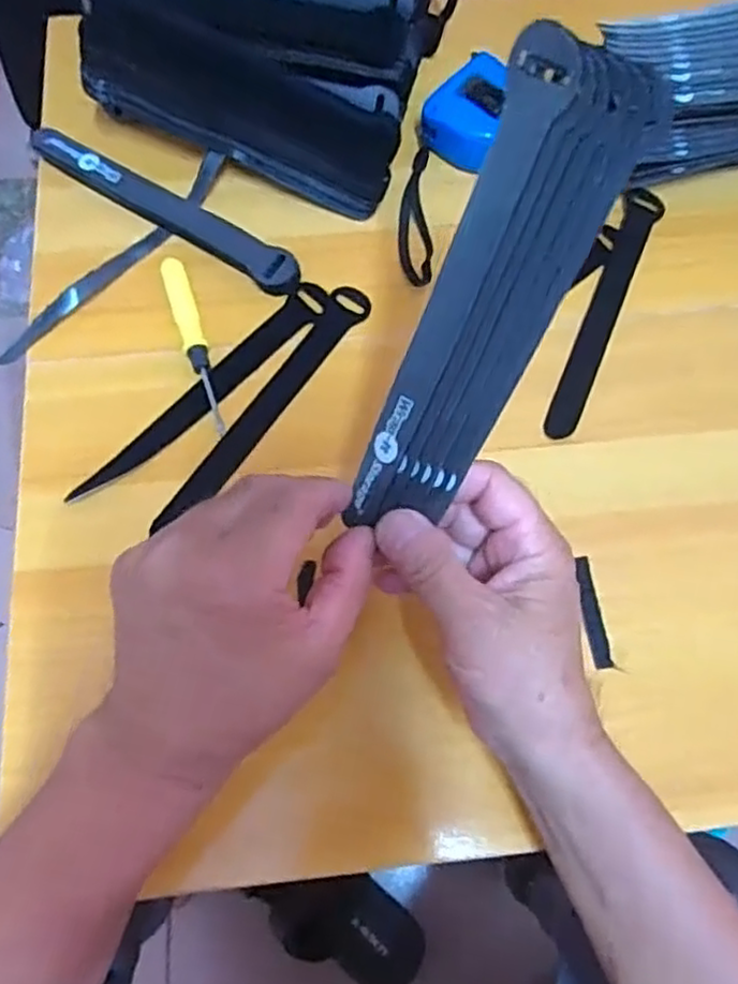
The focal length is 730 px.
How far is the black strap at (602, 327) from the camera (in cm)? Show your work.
Endpoints: (643, 188), (544, 433)
Real span ≈ 16.8 cm
Apparent span = √((643 - 544)² + (433 - 188)²) = 264 px
Depth = focal length · real span / apparent span = 730 · 16.8 / 264 = 46.5 cm
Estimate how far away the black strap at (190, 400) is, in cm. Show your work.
Endpoints: (74, 500), (301, 298)
Real span ≈ 18.1 cm
Apparent span = √((301 - 74)² + (500 - 298)²) = 304 px
Depth = focal length · real span / apparent span = 730 · 18.1 / 304 = 43.5 cm
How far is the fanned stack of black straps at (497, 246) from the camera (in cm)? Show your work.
Endpoints: (602, 45), (362, 525)
Real span ≈ 20.1 cm
Apparent span = √((602 - 362)² + (525 - 45)²) = 537 px
Depth = focal length · real span / apparent span = 730 · 20.1 / 537 = 27.3 cm
